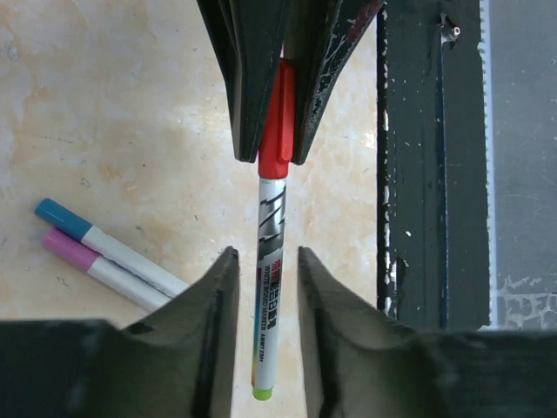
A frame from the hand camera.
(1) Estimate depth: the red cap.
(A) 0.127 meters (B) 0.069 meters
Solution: (A)
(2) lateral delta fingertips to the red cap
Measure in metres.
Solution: Right by 0.003 meters.
